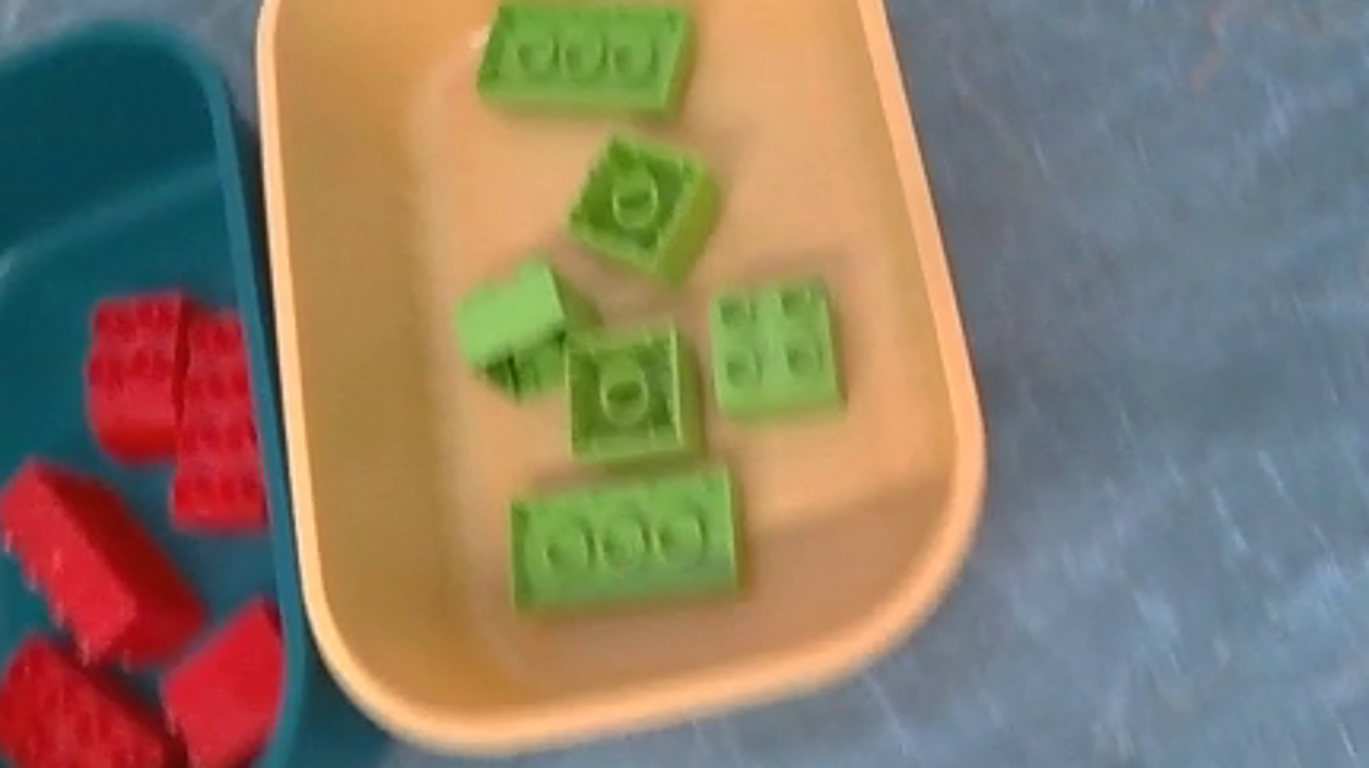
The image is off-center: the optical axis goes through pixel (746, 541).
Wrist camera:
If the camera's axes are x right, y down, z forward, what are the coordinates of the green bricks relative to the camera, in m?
-0.031, -0.039, 0.334
